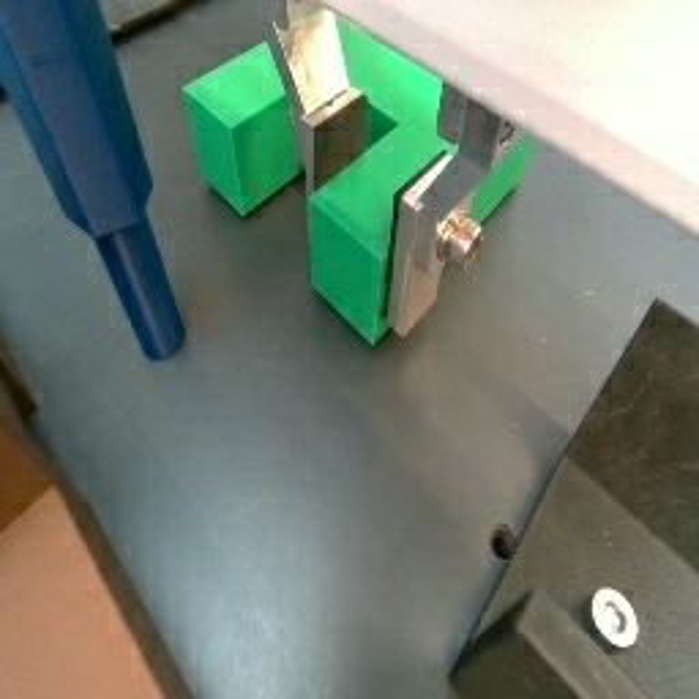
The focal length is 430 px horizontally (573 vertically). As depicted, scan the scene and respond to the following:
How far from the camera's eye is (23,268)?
16.3 centimetres

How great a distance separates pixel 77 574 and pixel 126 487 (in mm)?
42

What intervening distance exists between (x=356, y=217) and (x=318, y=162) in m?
0.02

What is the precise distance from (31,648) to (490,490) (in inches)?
4.42

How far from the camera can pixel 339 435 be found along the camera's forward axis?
133 mm

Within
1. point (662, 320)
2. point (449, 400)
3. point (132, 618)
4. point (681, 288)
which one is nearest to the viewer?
point (132, 618)

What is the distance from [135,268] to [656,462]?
14.7 cm

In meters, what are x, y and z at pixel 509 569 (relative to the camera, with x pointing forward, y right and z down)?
(0.109, 0.043, 0.042)

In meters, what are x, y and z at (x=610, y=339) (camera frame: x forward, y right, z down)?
(0.152, 0.097, -0.003)

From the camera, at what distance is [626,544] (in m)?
0.11

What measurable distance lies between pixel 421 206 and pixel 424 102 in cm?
7.6

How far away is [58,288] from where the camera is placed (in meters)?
0.16

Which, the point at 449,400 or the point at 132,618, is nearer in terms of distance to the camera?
the point at 132,618

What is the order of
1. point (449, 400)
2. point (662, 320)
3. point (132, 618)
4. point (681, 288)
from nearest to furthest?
point (132, 618) → point (662, 320) → point (449, 400) → point (681, 288)

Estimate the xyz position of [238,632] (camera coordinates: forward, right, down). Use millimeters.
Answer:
(108, -26, 53)

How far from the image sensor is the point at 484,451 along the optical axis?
131 millimetres

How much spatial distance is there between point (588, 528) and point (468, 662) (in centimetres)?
4.8

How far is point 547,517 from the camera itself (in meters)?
0.12

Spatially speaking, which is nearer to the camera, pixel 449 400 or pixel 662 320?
pixel 662 320

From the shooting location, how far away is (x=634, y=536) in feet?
0.37

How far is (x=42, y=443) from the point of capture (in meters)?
0.13

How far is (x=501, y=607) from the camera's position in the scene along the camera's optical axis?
0.345 ft
